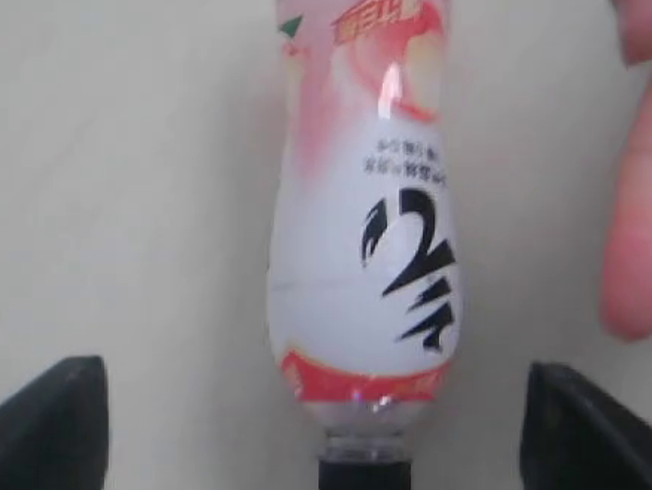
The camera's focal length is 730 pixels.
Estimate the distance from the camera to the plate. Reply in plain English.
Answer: There isn't a plate in this view.
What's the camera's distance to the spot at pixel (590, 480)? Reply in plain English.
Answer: The z-distance from the camera to the spot at pixel (590, 480) is 98 millimetres.
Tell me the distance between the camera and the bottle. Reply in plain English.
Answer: From the look of it, the bottle is 224 millimetres from the camera.
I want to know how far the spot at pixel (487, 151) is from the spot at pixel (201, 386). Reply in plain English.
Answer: The 3D distance between the spot at pixel (487, 151) and the spot at pixel (201, 386) comes to 148 millimetres.
